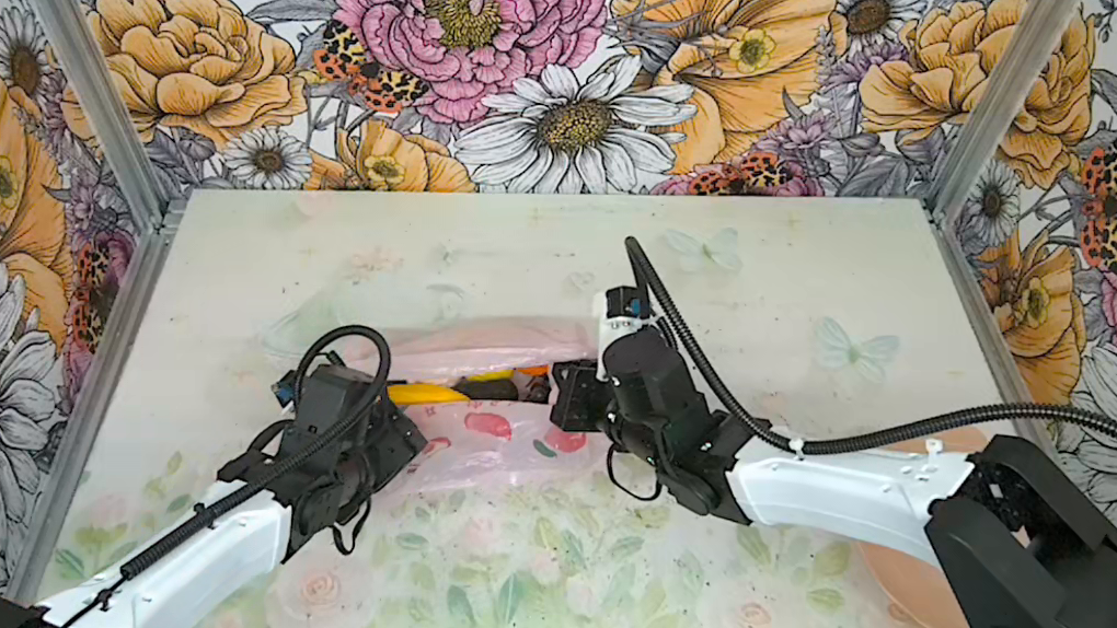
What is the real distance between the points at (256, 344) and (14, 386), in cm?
27.1
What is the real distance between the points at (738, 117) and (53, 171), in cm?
89.9
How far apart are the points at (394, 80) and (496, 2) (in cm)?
17.8
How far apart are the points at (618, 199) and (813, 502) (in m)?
0.73
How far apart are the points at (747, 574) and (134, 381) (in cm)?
77.0
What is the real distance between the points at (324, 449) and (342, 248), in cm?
53.4
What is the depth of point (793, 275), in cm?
116.5
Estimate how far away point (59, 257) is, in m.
1.04
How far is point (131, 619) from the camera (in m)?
0.46
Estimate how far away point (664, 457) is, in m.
0.70
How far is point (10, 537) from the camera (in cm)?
93.0
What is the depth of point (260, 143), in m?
1.20
